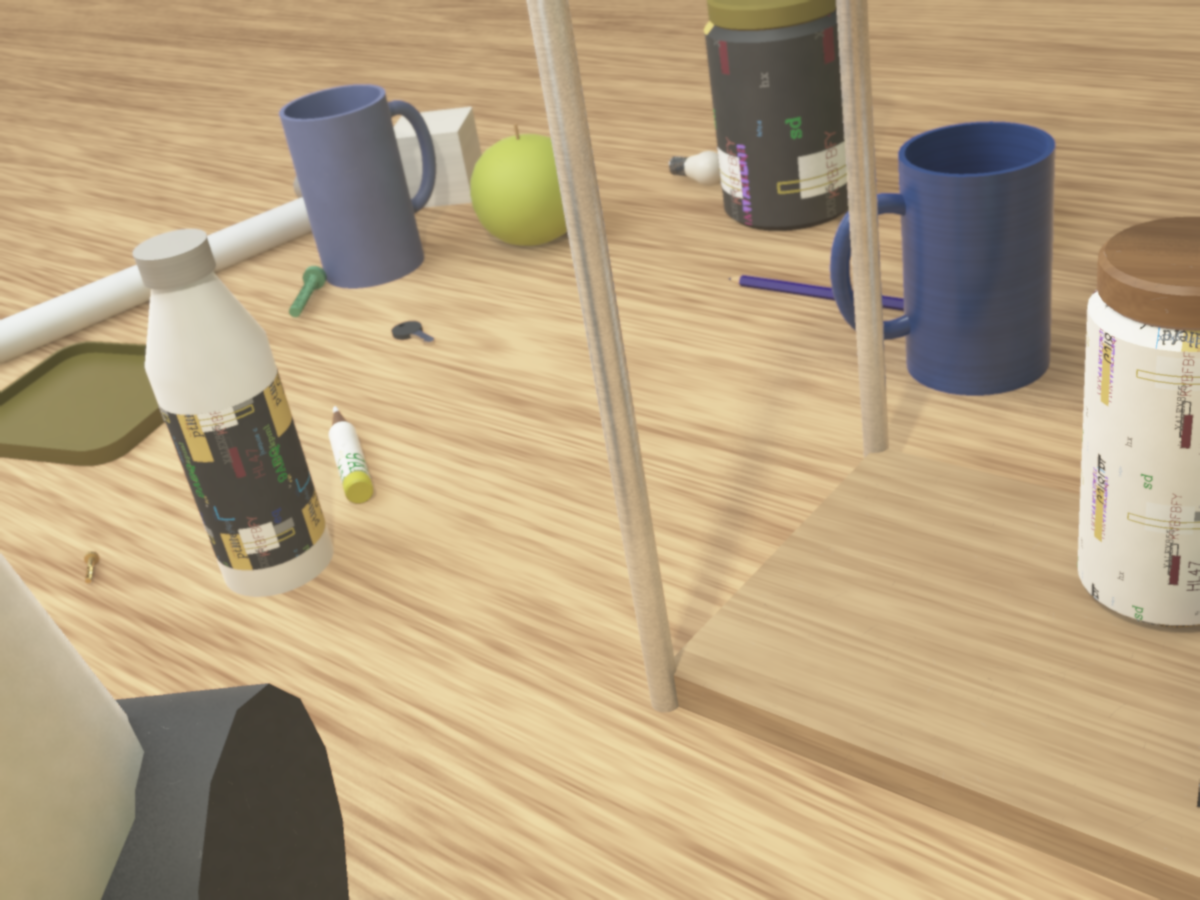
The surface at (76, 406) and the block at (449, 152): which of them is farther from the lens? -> the block at (449, 152)
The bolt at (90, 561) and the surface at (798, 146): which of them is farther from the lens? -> the surface at (798, 146)
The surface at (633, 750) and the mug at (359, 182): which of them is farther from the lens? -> the mug at (359, 182)
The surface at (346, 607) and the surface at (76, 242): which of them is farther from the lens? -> the surface at (76, 242)
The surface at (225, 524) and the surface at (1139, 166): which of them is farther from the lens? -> the surface at (1139, 166)
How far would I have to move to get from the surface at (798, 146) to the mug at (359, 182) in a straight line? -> around 10.8 inches
